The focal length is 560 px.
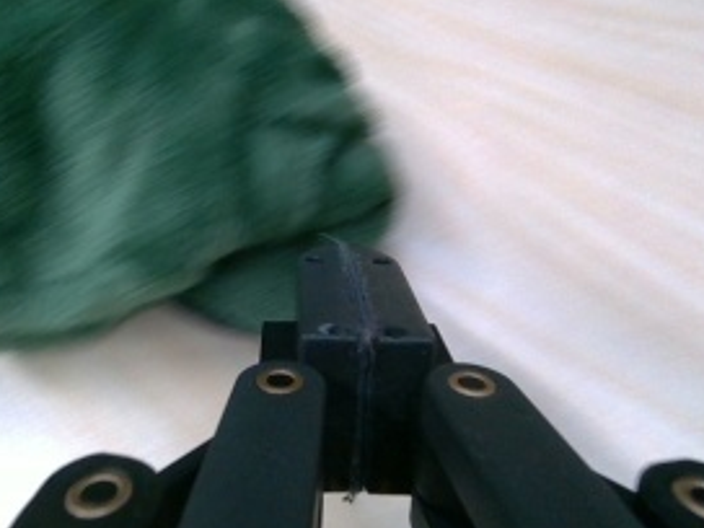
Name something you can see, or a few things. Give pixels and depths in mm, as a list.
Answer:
- plush (50,133): 95 mm

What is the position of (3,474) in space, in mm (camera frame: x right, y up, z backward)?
(-89, -54, -136)

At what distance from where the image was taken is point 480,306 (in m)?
0.156

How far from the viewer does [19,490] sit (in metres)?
0.134

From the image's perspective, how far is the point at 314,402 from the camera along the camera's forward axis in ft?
0.214

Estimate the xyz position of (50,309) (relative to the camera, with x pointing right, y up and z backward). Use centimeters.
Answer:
(-5.6, -0.9, -10.0)

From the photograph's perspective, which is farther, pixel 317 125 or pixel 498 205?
pixel 498 205

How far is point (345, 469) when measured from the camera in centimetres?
7.8

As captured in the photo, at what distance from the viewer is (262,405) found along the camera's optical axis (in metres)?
0.064

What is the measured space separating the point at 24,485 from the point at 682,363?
0.166 meters

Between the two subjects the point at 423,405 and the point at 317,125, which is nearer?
the point at 423,405

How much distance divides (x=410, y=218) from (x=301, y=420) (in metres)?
0.115

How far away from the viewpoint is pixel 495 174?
177 millimetres

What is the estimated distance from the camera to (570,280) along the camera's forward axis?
0.159 meters

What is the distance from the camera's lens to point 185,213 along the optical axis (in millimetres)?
95

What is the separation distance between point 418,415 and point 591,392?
8.4cm

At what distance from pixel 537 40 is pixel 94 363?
0.183 metres

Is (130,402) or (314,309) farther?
(130,402)
